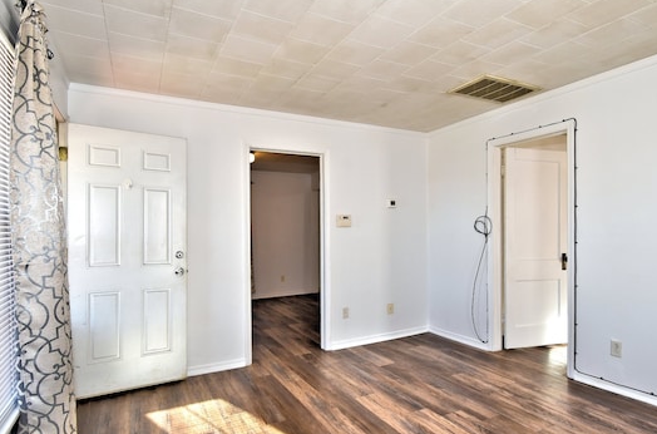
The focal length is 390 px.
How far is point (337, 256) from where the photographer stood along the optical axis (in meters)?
4.17

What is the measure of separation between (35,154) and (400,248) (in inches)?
141

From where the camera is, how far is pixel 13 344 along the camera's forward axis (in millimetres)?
1627

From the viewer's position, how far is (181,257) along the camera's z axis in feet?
10.9

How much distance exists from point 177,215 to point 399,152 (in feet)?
8.24

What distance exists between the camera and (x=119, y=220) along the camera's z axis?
10.3 feet

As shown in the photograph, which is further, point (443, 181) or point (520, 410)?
point (443, 181)

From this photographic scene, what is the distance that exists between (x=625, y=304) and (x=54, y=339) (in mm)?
3464

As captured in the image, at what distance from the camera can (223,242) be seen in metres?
3.64

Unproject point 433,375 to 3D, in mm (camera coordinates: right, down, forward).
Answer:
(901, 1362, 3299)

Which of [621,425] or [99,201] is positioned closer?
[621,425]

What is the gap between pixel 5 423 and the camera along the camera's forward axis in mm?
1505

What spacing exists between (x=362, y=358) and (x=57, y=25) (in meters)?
3.40

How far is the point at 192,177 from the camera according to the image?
3.55 meters

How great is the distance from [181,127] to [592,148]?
340 centimetres

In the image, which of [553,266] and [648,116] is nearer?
[648,116]

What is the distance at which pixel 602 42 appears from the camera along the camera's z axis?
2380 millimetres

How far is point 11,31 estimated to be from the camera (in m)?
1.73

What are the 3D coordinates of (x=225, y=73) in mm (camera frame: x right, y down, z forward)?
(-749, -1047, 2960)

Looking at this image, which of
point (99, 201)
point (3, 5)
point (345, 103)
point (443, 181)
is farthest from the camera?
point (443, 181)

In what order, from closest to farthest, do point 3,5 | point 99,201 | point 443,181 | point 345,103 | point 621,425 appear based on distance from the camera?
point 3,5
point 621,425
point 99,201
point 345,103
point 443,181

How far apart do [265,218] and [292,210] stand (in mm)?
547

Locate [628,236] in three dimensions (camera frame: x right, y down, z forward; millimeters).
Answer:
(2191, 142, 2748)
